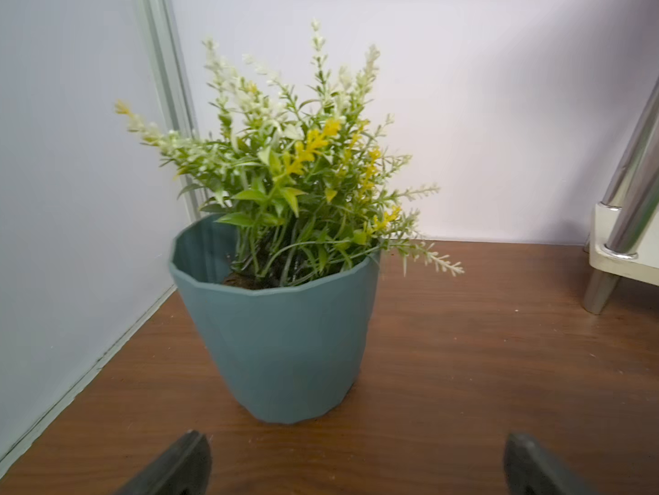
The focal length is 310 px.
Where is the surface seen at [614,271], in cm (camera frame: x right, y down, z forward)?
(28.0, 2.2, 27.9)

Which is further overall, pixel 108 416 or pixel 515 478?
pixel 108 416

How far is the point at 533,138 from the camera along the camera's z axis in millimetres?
414

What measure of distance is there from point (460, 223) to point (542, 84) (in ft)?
0.653

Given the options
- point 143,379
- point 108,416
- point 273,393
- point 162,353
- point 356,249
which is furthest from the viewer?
point 162,353

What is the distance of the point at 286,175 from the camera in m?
0.140

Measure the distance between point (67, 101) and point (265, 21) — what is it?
241mm

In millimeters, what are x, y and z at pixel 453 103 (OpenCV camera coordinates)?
(171, -183, 415)

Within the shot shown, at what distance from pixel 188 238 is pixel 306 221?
0.289 feet

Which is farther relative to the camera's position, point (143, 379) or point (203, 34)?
point (203, 34)

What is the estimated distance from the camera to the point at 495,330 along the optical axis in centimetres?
29.2

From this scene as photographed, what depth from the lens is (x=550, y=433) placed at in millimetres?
202

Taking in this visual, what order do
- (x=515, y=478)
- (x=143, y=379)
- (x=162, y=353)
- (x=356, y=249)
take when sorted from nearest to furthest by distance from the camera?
(x=515, y=478) < (x=356, y=249) < (x=143, y=379) < (x=162, y=353)

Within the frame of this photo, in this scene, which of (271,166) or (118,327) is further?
(118,327)

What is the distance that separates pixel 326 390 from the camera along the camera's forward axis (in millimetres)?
206

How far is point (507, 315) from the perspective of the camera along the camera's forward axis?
1.017ft

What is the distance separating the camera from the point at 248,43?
42.9cm

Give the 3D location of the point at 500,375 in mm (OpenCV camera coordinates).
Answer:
(145, 102, 246)

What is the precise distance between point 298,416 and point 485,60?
0.438 metres

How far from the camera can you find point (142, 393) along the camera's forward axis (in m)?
0.254

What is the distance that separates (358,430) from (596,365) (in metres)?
0.219

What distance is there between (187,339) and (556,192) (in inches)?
20.47

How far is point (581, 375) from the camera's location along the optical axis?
0.243 metres
